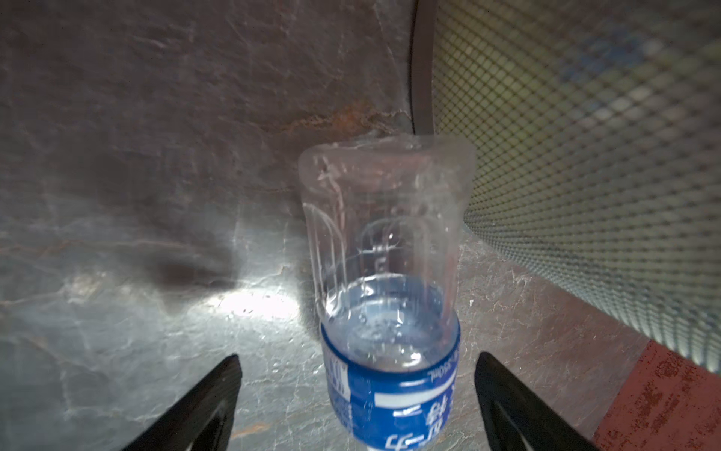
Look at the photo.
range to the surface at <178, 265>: 106 mm
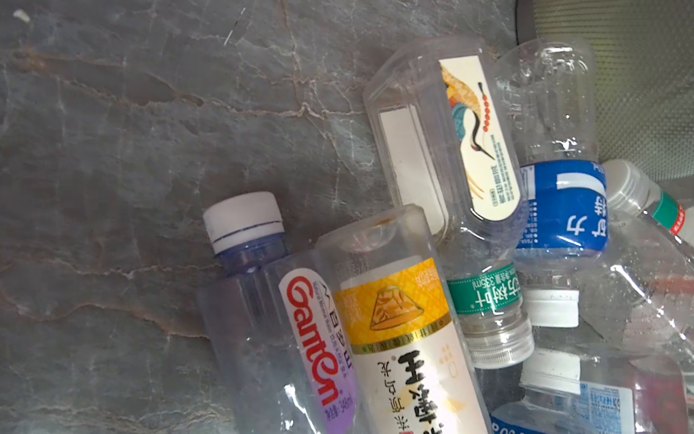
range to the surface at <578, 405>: 209 mm
